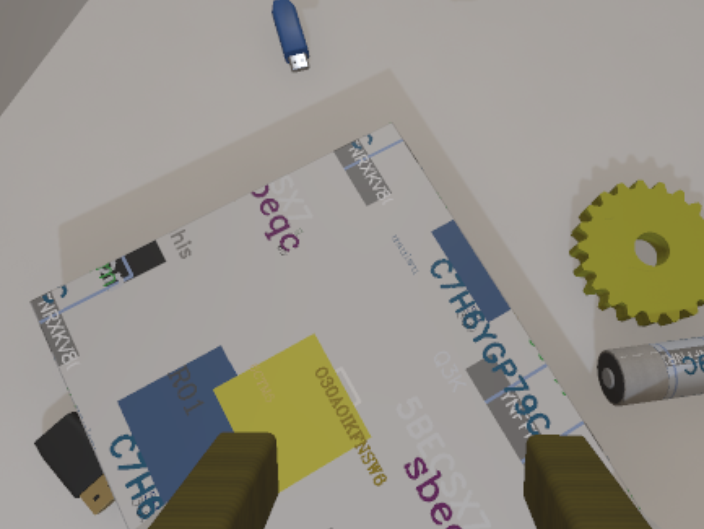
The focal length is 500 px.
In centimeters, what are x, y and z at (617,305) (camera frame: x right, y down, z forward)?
(10.6, 1.6, 19.0)

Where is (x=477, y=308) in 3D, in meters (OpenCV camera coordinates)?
(0.045, 0.016, 0.175)

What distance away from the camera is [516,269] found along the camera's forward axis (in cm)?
20.1

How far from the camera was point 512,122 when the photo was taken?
221 millimetres

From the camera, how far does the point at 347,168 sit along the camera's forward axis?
0.193 metres

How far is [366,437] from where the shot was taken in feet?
0.538

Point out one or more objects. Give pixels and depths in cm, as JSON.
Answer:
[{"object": "gear", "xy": [670, 243], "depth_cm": 19.2}, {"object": "plug", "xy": [75, 463], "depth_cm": 18.0}, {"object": "battery", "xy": [701, 365], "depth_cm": 16.6}, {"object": "box", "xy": [353, 404], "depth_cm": 16.7}]

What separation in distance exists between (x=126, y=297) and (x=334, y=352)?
0.248 ft

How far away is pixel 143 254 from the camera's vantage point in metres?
0.187

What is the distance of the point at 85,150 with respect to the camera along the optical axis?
0.737ft

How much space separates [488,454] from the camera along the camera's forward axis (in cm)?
16.0

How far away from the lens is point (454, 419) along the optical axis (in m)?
0.164
